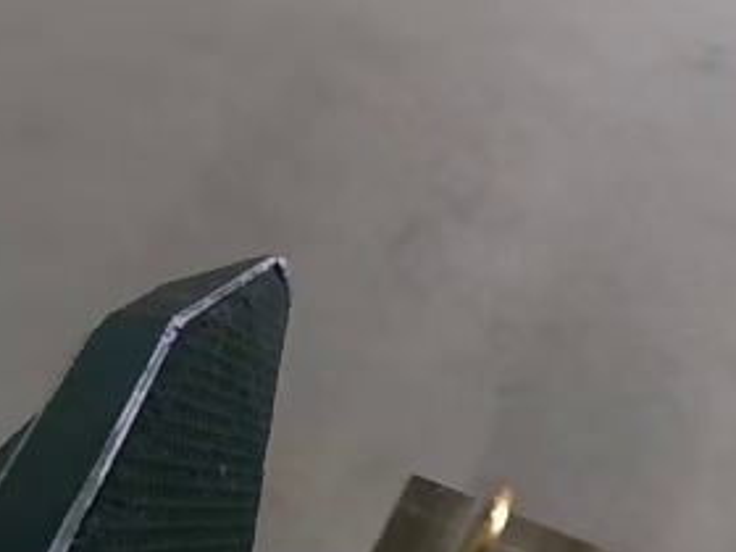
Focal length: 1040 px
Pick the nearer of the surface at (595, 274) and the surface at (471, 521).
The surface at (471, 521)
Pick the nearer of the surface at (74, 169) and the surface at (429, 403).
The surface at (429, 403)
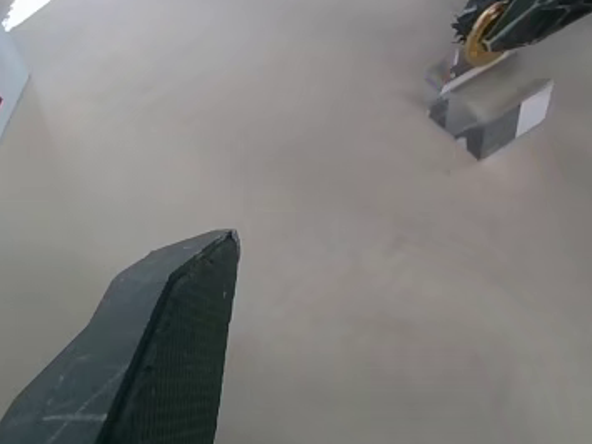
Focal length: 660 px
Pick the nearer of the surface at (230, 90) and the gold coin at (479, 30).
The gold coin at (479, 30)
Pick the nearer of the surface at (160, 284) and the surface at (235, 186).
The surface at (160, 284)
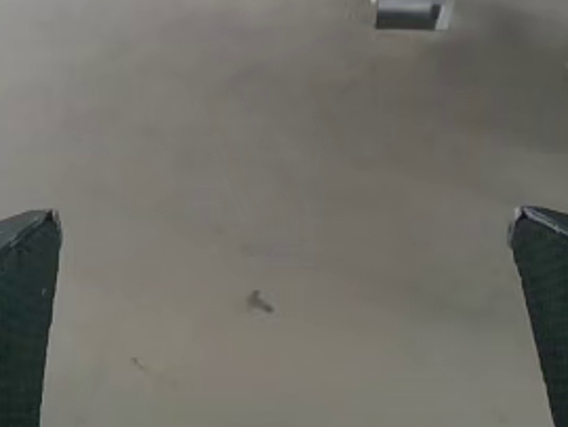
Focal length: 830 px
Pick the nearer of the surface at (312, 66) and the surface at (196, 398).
The surface at (196, 398)
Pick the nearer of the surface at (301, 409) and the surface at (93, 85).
The surface at (301, 409)
